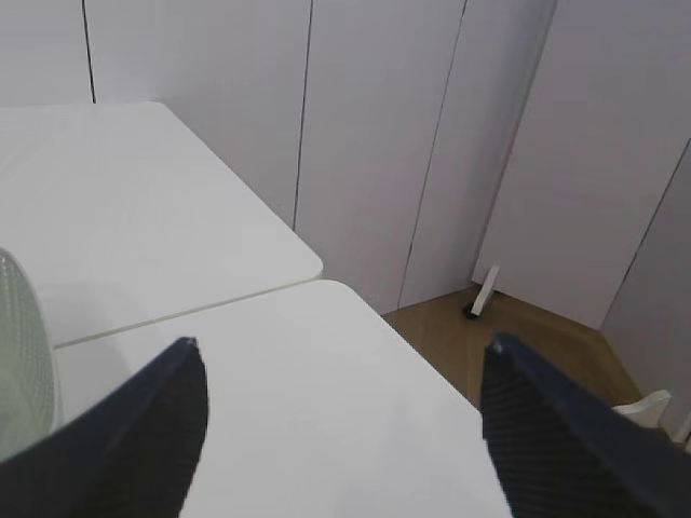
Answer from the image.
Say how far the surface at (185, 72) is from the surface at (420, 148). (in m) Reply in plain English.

The distance of the surface at (185, 72) from the surface at (420, 148) is about 0.639 m.

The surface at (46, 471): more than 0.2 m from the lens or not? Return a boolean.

False

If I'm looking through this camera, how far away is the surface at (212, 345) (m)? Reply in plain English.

The estimated depth of the surface at (212, 345) from the camera is 0.427 m.

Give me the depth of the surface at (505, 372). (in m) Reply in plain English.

The camera is separated from the surface at (505, 372) by 0.104 m.

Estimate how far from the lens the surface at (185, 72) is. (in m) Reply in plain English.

The surface at (185, 72) is at a depth of 0.967 m.

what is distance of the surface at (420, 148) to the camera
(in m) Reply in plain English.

The surface at (420, 148) lies at roughly 1.378 m from the camera.

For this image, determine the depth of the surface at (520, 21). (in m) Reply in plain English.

The camera sees the surface at (520, 21) at a depth of 1.337 m.

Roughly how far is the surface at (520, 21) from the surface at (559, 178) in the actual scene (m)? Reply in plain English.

distance from the surface at (520, 21) to the surface at (559, 178) is roughly 0.422 m

